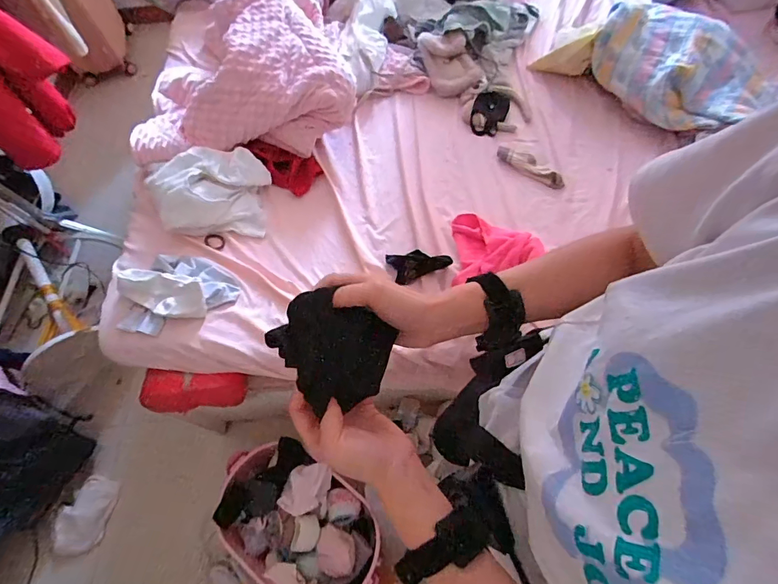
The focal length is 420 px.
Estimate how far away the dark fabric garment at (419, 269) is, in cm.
89.9
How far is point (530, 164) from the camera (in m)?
1.046
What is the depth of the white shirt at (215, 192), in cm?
94.0
